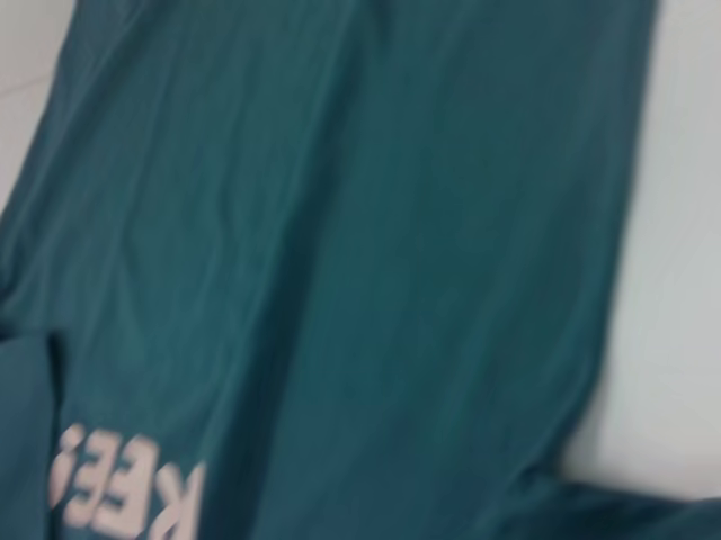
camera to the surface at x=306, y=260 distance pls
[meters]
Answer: 0.349 m
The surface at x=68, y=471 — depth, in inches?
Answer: 16.3 in
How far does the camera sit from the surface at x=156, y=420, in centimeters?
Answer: 38.5 cm
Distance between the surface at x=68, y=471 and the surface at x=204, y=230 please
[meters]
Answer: 0.167 m
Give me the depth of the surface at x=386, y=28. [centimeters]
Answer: 37.5 cm
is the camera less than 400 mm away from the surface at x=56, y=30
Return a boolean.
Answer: False
